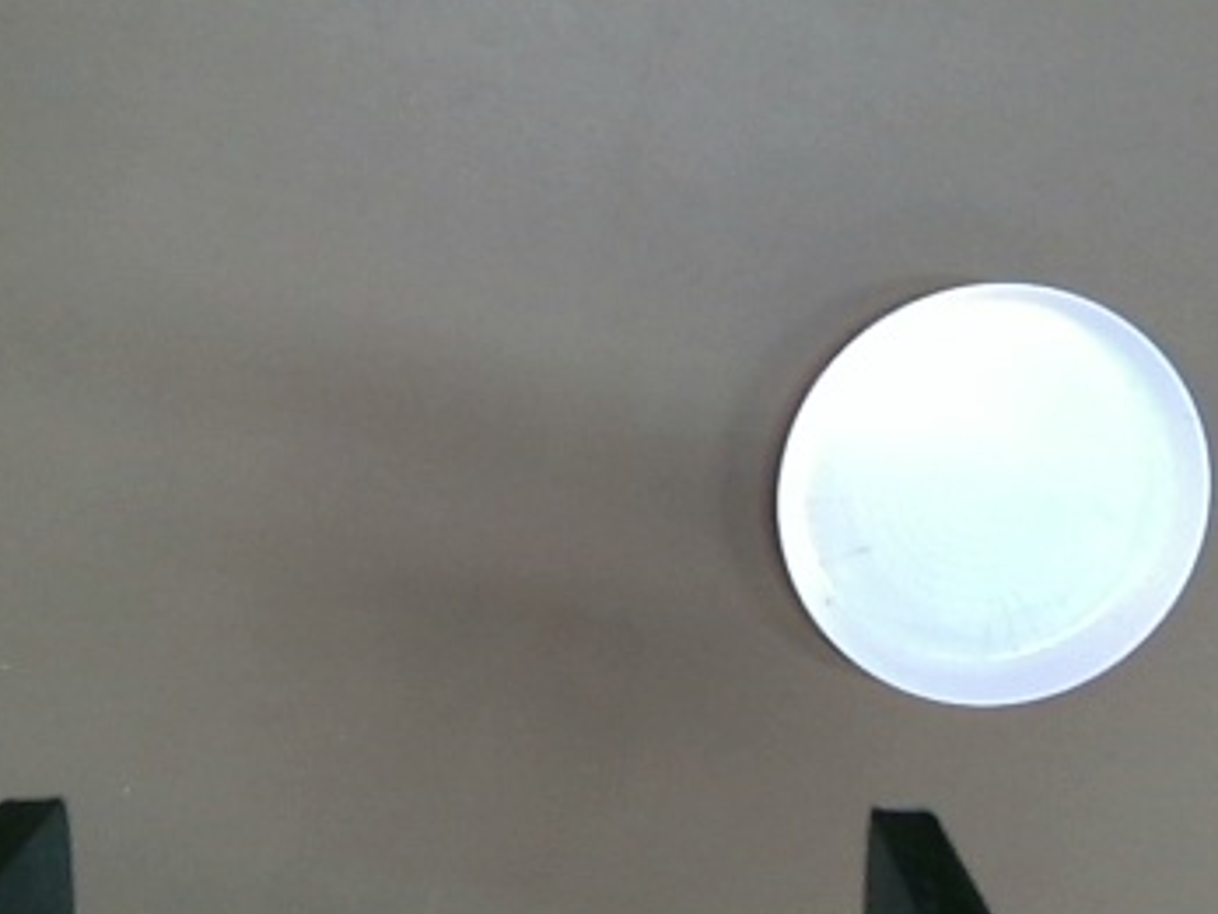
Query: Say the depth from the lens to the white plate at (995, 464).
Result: 59.0 centimeters.
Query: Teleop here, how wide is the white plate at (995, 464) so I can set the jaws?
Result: 18.5 centimeters.
